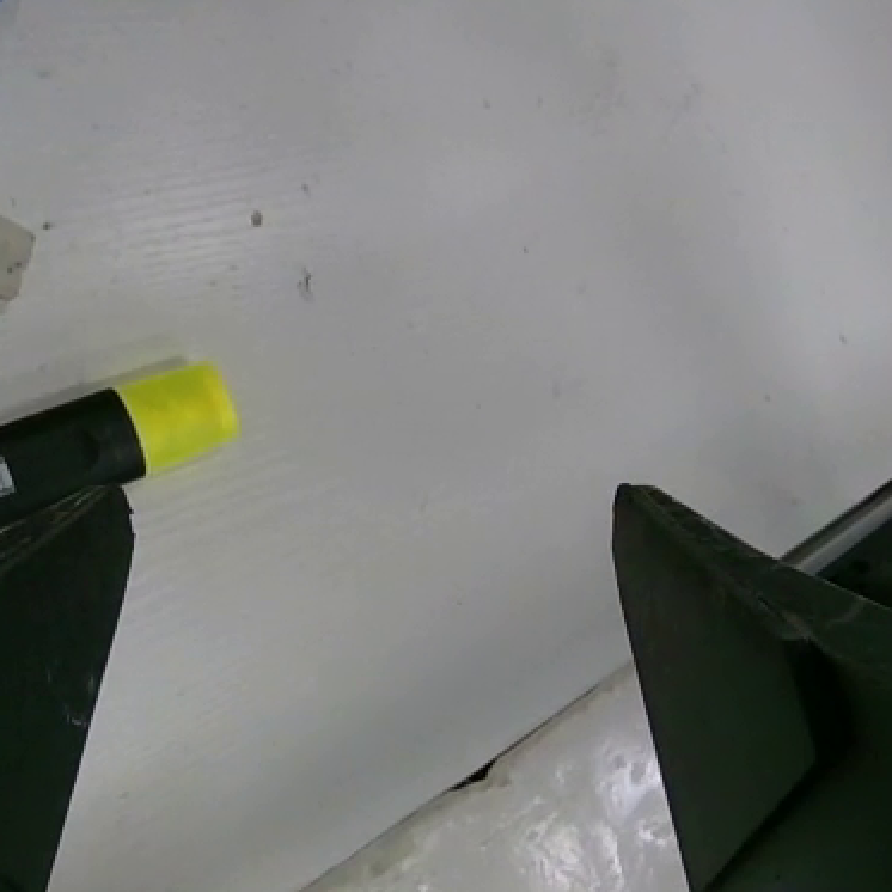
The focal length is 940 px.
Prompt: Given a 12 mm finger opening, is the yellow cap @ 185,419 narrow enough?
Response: Nope

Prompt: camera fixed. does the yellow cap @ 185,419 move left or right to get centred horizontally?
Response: Right

